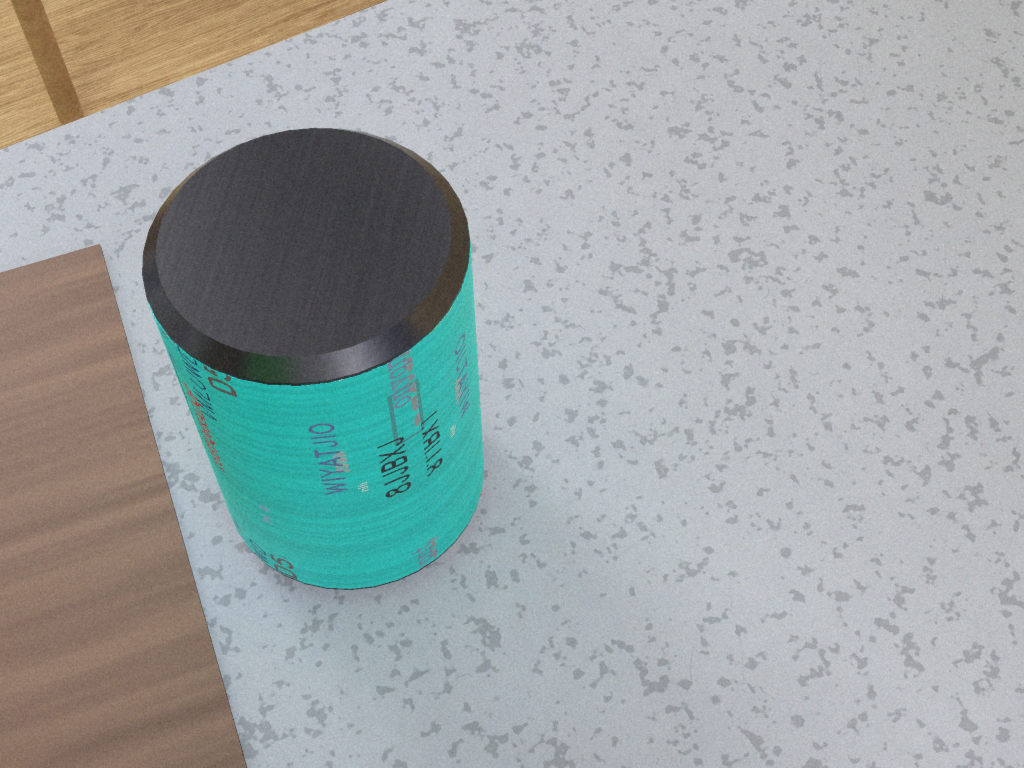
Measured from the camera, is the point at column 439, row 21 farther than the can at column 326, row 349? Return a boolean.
true
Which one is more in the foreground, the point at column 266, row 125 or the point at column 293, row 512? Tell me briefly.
It's the point at column 293, row 512.
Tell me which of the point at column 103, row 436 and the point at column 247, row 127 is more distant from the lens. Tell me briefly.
The point at column 247, row 127 is more distant.
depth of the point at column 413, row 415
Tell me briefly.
Maybe 31.7 cm.
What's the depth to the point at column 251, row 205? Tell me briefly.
Approximately 31.3 cm.
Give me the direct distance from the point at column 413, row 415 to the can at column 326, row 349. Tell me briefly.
Roughly 3.4 cm.
